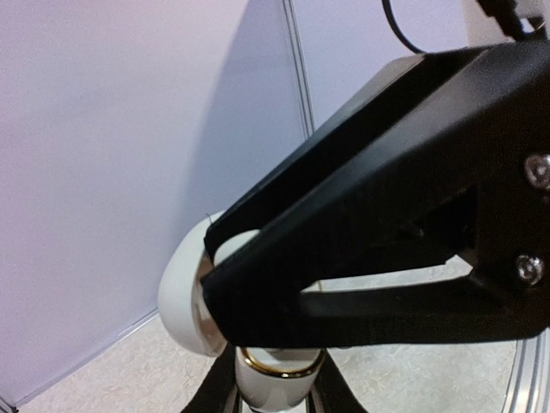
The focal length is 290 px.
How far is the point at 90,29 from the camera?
0.447 meters

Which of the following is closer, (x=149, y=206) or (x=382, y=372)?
(x=382, y=372)

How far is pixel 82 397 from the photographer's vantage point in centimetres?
41.0

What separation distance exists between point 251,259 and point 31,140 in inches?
23.29

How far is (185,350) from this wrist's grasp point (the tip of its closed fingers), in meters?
0.525

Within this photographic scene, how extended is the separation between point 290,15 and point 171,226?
2.503 feet

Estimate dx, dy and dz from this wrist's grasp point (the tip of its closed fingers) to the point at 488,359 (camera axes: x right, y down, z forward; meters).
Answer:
(0.364, 0.212, 0.259)

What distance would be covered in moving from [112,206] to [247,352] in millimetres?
598

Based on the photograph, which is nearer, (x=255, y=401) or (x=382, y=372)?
(x=255, y=401)

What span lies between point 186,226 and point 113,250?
0.196 meters

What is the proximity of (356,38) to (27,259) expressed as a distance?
992 millimetres

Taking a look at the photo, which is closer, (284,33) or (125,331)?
(125,331)

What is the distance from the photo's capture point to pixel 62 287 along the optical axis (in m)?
0.485

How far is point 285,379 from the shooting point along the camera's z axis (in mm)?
58

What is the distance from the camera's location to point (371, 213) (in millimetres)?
39

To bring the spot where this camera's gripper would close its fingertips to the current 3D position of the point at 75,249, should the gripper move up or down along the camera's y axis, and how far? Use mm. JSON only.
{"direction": "down", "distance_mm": 45}

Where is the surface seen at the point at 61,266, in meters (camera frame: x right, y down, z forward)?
(-0.431, 0.130, 0.482)

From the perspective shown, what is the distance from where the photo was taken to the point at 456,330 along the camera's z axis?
47mm

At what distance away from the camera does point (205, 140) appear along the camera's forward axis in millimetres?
712

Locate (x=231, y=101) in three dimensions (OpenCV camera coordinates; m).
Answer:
(-0.110, -0.270, 0.752)

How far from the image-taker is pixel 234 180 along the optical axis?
2.634 ft

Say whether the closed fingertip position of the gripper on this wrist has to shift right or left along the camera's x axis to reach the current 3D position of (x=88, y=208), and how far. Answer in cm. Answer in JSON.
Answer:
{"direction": "left", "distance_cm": 37.8}

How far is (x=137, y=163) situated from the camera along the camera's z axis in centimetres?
58.8

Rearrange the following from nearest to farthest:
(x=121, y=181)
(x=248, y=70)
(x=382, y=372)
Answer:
(x=382, y=372) → (x=121, y=181) → (x=248, y=70)

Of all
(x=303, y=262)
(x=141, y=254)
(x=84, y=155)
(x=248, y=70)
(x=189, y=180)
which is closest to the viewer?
(x=303, y=262)

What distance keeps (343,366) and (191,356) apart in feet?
0.949

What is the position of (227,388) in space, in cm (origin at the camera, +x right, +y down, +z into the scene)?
(-1.2, 4.9, 6.6)
